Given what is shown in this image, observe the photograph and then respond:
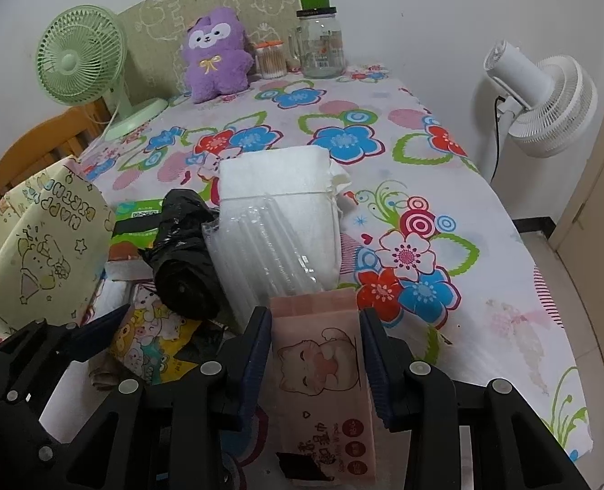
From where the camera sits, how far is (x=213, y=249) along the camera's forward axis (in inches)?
5.94

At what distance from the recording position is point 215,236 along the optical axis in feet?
0.506

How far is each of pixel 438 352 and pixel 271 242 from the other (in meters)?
0.107

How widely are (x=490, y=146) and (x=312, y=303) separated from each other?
2.820 feet

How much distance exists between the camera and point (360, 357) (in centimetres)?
10.2

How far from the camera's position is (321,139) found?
287mm

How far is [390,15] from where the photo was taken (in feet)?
1.441

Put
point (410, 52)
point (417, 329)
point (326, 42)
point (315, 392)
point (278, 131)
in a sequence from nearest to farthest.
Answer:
1. point (315, 392)
2. point (417, 329)
3. point (278, 131)
4. point (326, 42)
5. point (410, 52)

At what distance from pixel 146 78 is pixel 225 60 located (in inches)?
11.11

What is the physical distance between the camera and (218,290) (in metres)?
0.142

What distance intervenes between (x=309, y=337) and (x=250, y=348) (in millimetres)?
29

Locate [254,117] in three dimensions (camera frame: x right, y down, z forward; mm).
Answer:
(-67, -179, 360)

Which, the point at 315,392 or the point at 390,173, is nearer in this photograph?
the point at 315,392

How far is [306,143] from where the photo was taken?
28.5 centimetres

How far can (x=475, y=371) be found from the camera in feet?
0.379

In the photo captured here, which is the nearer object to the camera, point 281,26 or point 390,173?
point 390,173

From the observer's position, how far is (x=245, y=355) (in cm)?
8.4

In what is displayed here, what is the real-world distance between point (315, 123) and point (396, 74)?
0.405 metres

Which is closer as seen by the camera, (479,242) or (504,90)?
(479,242)

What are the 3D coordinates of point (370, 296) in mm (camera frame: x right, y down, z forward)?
(40, 30, 158)

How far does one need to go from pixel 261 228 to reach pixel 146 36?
672 millimetres

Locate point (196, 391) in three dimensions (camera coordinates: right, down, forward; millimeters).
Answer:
(-30, 41, 66)

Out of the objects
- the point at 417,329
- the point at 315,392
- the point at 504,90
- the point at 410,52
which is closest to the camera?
the point at 315,392
